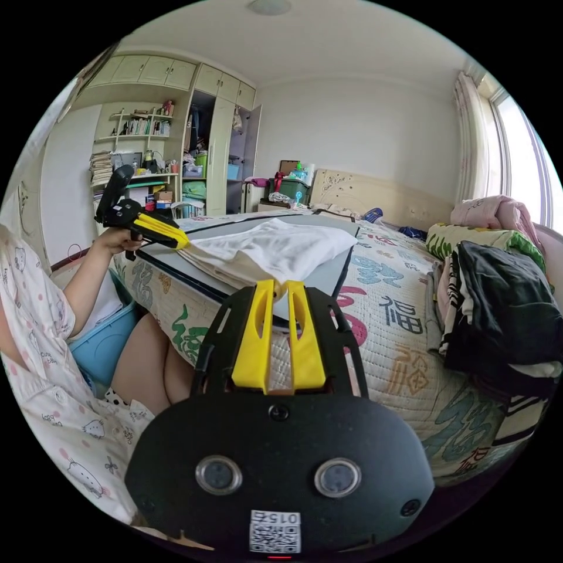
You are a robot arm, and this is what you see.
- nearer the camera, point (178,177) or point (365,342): point (365,342)
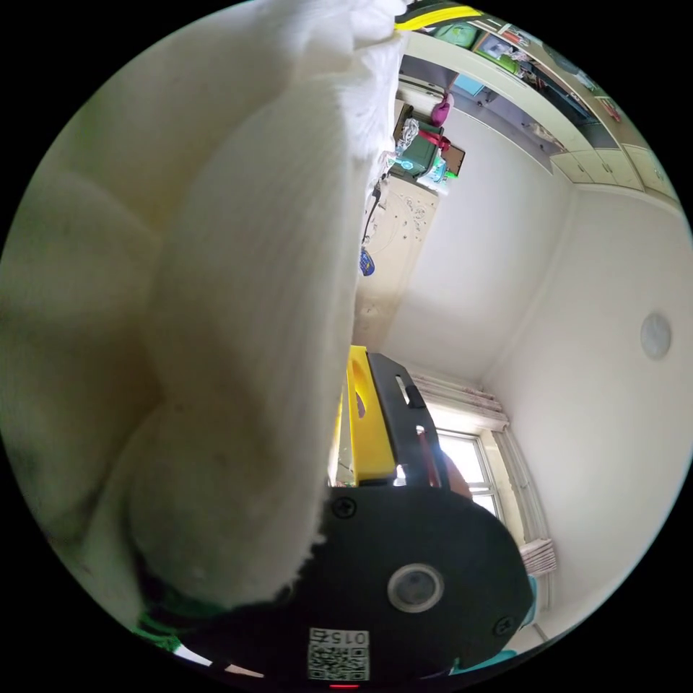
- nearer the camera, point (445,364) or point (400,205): point (400,205)
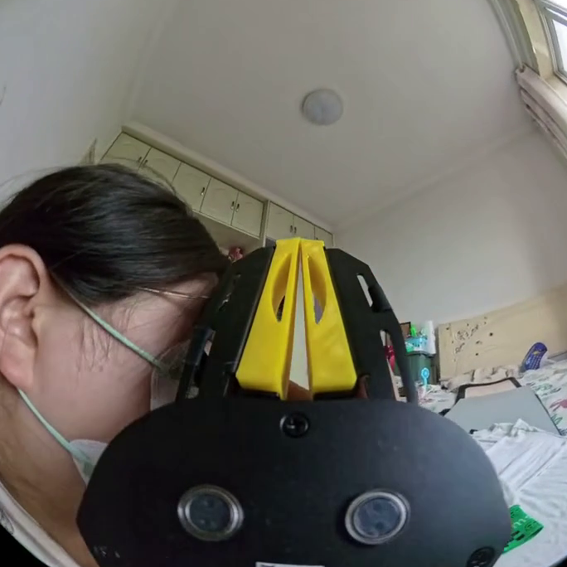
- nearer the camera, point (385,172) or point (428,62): point (428,62)
